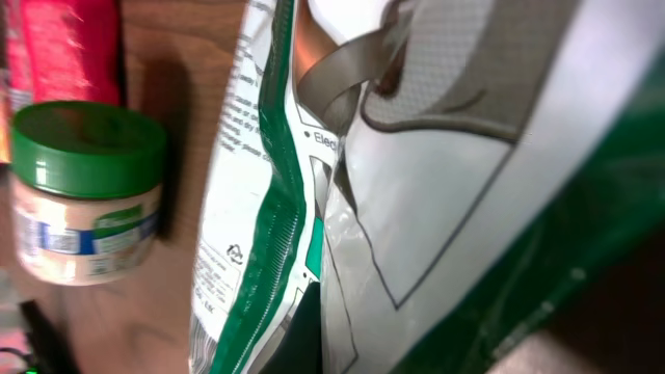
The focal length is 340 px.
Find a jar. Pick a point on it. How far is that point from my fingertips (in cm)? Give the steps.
Where the fingertips would meet: pixel (328, 309), depth ~ 9.5 cm
Jar: pixel (88, 145), depth ~ 15.3 cm
Ahead = object depth - fingertip depth = 15.3 - 9.5 = 5.8 cm
Right of the fingertips ~ -11.0 cm
Down from the fingertips ~ -5.3 cm
Total distance = sqrt(ahead**2 + right**2 + down**2) = sqrt(5.8**2 + (-11.0)**2 + (-5.3)**2) = 13.5 cm
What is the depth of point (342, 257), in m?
0.08
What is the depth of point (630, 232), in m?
0.07
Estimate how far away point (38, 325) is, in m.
0.53
